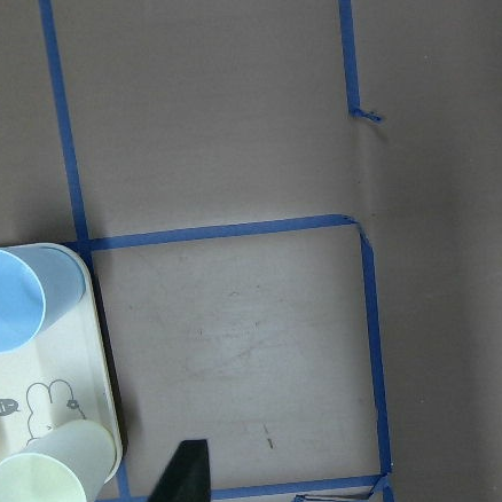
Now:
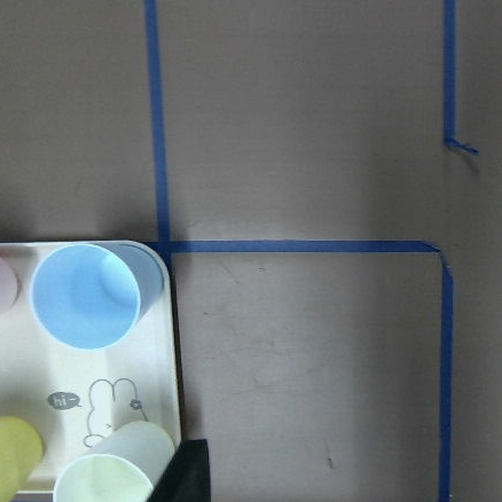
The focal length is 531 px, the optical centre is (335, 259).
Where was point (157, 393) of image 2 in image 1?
[93, 391]
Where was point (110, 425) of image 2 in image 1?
[50, 427]
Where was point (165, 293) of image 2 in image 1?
[87, 292]
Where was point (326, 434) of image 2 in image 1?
[264, 416]
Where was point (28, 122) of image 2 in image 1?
out of view
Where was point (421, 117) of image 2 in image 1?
[322, 91]
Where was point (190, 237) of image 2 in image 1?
[108, 234]
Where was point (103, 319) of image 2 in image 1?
[25, 321]
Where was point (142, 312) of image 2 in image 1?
[58, 311]
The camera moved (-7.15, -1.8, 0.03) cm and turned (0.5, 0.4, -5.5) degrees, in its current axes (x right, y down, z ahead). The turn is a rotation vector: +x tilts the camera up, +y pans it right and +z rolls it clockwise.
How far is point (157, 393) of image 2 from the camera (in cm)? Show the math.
Match in image 1: (93, 391)
Lens distortion: small
Corrected for the turn = (93, 391) rotated by (-0.5, -0.4, 5.5) degrees = (76, 372)
Shift in x = 76 - 157 = -81 px
Pixels from centre = 76 - 335 = -259 px
Depth = (focal length · move right - pixels from centre · move ahead) / shift = (531 · (-7.15) - (-259) · 0.03) / (-81) = (-3796.65 - (-7.77)) / (-81) = -3788.88 / (-81) = 46.8 cm
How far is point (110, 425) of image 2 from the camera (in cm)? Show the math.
Match in image 1: (50, 427)
Lens distortion: small
Corrected for the turn = (50, 427) rotated by (-0.5, -0.4, 5.5) degrees = (29, 404)
Shift in x = 29 - 110 = -81 px
Pixels from centre = 29 - 335 = -306 px
Depth = (focal length · move right - pixels from centre · move ahead) / shift = (531 · (-7.15) - (-306) · 0.03) / (-81) = (-3796.65 - (-9.18)) / (-81) = -3787.47 / (-81) = 46.8 cm
